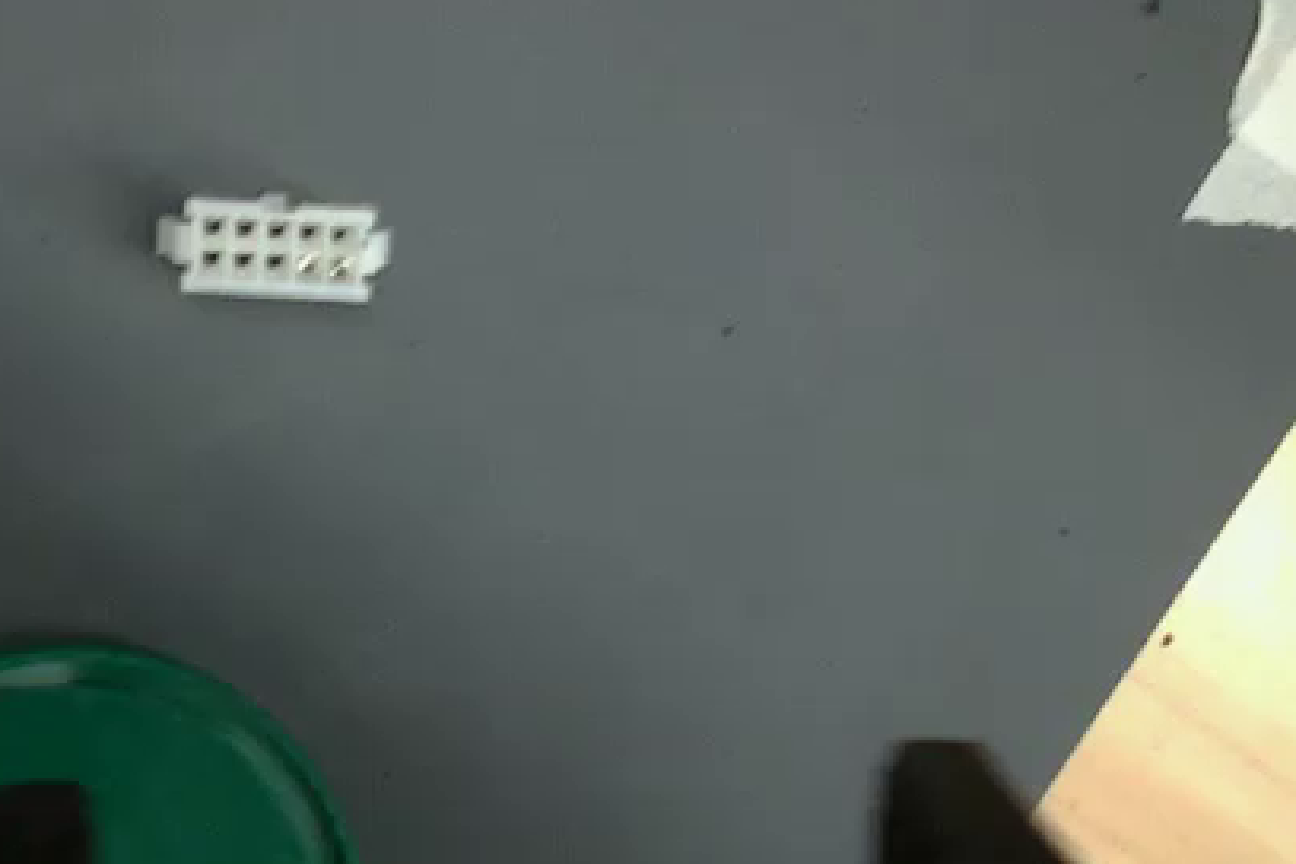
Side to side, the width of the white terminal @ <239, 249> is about 0.013 m.
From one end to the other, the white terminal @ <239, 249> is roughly 0.031 m.
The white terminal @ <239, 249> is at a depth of 0.247 m.
